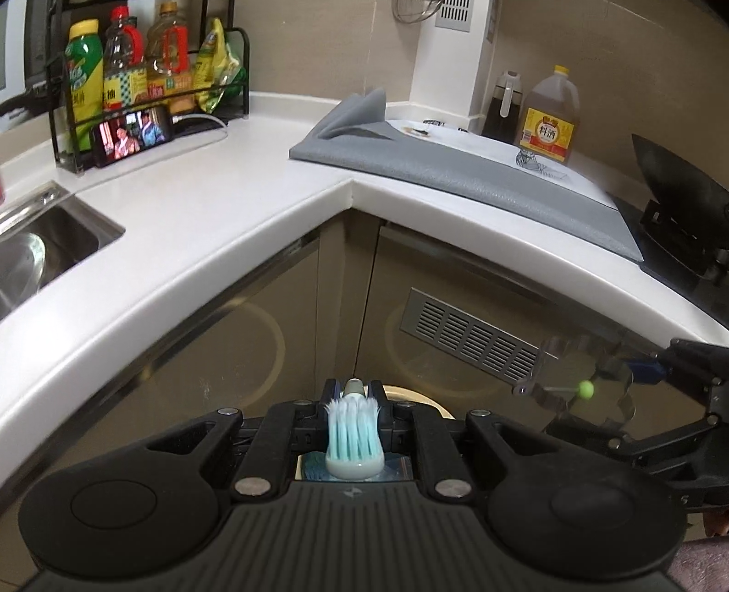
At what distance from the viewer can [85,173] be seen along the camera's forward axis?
15.69 inches

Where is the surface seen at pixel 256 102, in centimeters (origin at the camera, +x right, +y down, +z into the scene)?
(-24.0, -44.1, 65.7)

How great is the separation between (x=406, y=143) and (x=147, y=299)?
1.561 feet

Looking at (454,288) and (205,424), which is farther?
(454,288)

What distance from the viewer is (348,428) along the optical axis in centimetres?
9.9

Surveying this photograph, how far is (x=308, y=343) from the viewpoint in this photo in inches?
19.34

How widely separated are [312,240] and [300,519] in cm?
35.3

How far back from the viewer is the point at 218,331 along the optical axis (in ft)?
0.965

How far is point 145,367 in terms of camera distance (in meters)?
0.223

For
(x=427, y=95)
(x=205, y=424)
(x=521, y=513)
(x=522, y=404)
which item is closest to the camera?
(x=521, y=513)

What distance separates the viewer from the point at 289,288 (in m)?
0.382

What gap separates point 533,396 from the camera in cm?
44.8

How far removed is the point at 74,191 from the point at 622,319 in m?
0.747

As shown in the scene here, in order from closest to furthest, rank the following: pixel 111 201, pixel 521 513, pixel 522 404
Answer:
1. pixel 521 513
2. pixel 111 201
3. pixel 522 404

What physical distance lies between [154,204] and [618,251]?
581 millimetres

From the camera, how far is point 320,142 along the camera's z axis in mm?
455

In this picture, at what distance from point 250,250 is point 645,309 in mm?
422

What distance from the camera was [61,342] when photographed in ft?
0.550

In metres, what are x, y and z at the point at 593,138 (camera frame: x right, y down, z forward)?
(0.551, -0.382, 0.621)

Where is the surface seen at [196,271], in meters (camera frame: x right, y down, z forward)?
(-0.130, -0.020, 0.244)

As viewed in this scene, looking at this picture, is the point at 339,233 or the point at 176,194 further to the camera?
the point at 339,233

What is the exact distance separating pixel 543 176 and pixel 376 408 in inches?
24.31

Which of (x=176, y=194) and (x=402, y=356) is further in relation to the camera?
(x=402, y=356)
